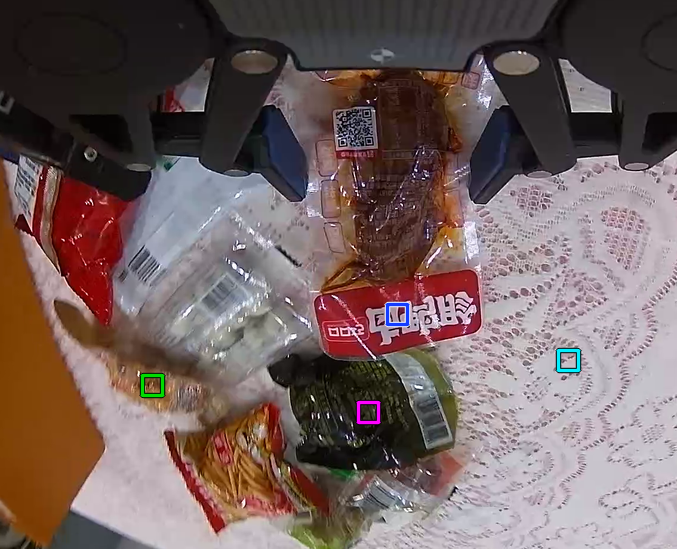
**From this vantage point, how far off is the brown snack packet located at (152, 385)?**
Approximately 226 millimetres.

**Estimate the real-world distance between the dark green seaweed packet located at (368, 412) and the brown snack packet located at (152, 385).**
Approximately 118 millimetres.

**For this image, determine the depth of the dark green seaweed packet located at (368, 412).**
Approximately 211 millimetres.

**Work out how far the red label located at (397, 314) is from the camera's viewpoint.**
Approximately 165 millimetres.

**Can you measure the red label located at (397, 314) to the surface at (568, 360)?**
Approximately 98 millimetres.

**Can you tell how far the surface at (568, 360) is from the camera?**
Approximately 194 millimetres.

